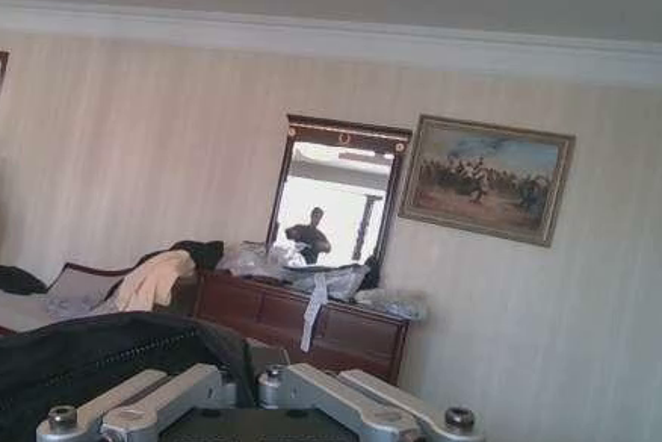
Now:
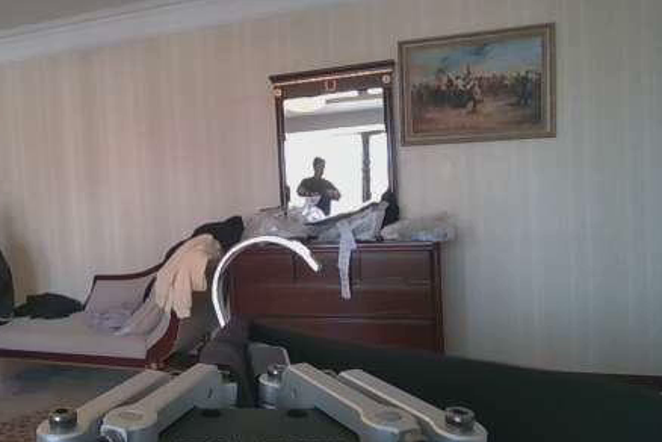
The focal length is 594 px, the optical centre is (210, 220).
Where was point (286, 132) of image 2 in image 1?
[291, 173]
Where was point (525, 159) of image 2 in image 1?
[514, 261]
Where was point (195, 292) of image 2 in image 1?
[157, 305]
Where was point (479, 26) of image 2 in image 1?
[502, 120]
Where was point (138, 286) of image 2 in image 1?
[104, 284]
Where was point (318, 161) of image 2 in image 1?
[317, 210]
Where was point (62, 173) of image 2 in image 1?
[62, 154]
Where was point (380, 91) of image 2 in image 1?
[391, 157]
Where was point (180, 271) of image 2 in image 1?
[148, 280]
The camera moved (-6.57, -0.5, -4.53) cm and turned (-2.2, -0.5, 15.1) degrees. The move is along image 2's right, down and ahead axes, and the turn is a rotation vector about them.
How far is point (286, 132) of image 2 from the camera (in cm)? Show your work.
Same point in image 1: (291, 173)
Lens distortion: small
With the camera's turn undone = (291, 173) rotated by (2.2, 0.5, -15.1) degrees = (278, 130)
Parallax in x = 278 - 286 = -8 px, too small to triangulate
Estimated depth ≈ 373.8 cm
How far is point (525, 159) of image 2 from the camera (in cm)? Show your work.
Same point in image 1: (514, 261)
Lens distortion: small
With the camera's turn undone = (514, 261) rotated by (2.2, 0.5, -15.1) degrees = (518, 157)
Parallax in x = 518 - 525 = -7 px, too small to triangulate
Estimated depth ≈ 329.6 cm
